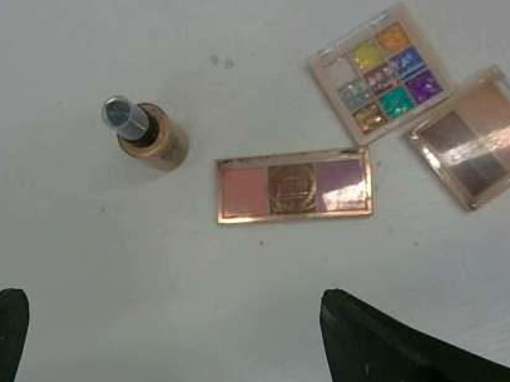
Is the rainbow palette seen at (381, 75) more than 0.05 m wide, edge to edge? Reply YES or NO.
YES
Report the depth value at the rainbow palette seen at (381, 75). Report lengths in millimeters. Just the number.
323
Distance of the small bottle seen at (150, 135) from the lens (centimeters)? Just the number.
30.3
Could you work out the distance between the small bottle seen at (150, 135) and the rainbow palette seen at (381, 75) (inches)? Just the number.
6.3
